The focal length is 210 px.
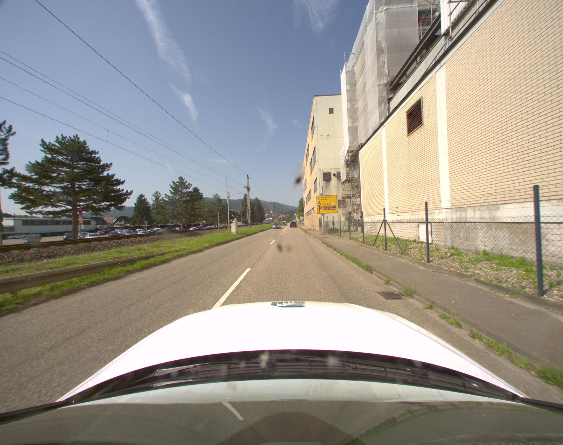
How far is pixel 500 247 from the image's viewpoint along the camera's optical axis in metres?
5.99

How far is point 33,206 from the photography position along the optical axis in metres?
21.8

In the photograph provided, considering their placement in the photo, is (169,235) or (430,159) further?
(169,235)

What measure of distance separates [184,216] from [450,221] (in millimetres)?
48525

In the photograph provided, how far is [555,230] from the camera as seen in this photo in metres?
4.69

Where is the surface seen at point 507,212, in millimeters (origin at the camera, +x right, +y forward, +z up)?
(6001, 5688, 227)

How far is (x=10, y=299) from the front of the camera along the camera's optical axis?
438 centimetres

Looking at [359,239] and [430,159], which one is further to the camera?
[359,239]

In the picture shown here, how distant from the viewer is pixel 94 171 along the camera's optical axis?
2426cm

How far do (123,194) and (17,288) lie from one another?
97.9 feet

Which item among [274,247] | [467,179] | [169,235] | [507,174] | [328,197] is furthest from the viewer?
[328,197]

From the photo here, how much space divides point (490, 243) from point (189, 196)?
168ft

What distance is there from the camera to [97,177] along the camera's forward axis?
2533cm

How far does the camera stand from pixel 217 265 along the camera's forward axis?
26.1 feet

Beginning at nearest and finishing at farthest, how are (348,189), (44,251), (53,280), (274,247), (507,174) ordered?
(53,280) → (507,174) → (44,251) → (274,247) → (348,189)

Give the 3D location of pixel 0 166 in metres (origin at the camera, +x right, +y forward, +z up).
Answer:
(-21.11, 15.60, 3.96)

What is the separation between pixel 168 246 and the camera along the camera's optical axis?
12306 millimetres

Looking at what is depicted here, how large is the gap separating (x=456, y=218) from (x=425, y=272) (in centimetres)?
322

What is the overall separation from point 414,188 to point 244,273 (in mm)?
8769

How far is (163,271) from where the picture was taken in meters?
7.32

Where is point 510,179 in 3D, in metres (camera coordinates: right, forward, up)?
(5.97, 5.58, 1.09)

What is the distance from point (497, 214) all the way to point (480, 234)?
91 cm

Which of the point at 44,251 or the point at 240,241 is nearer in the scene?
the point at 44,251
